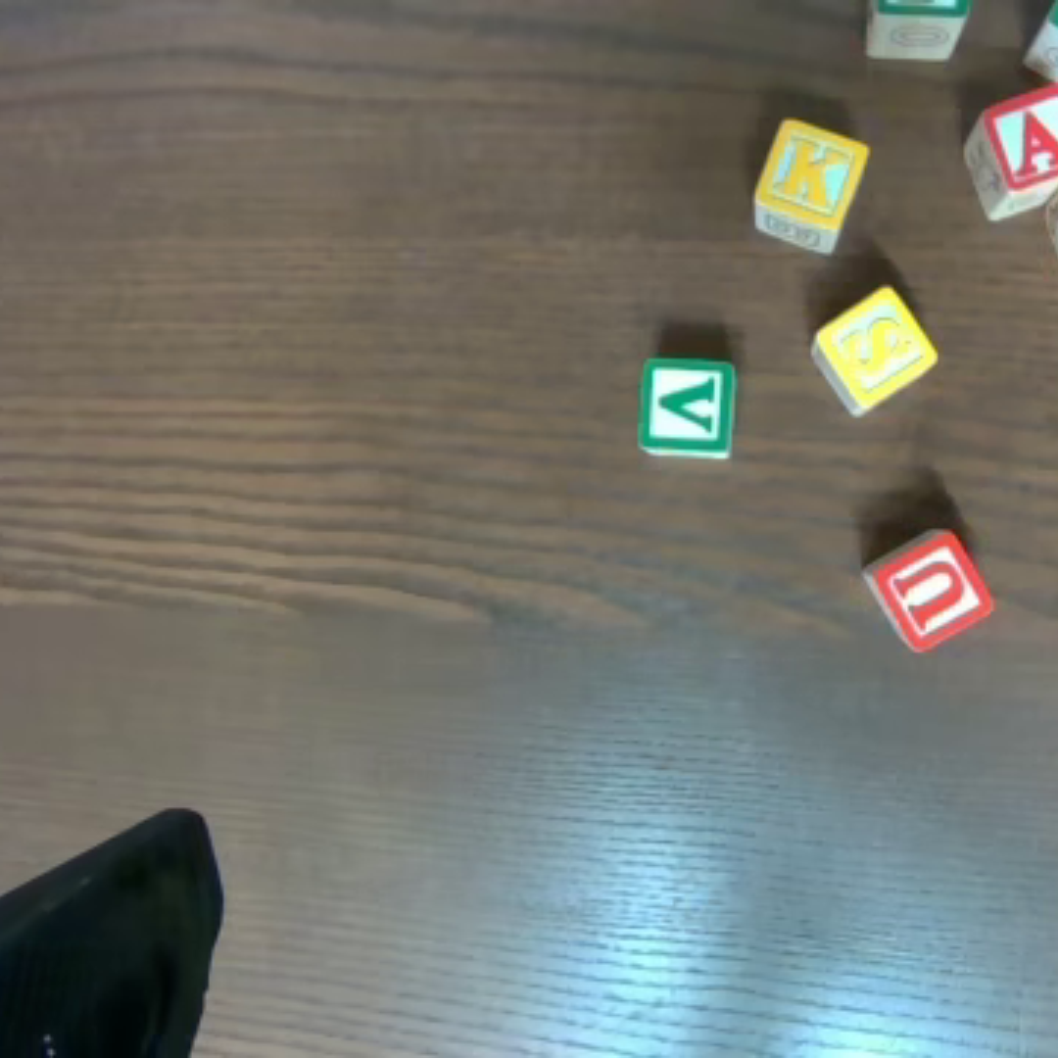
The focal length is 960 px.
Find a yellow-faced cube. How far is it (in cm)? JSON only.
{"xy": [815, 163], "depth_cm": 31.3}
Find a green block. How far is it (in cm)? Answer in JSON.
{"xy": [692, 386], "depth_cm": 31.7}
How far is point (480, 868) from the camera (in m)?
0.36
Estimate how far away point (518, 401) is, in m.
0.35
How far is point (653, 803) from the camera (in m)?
0.35
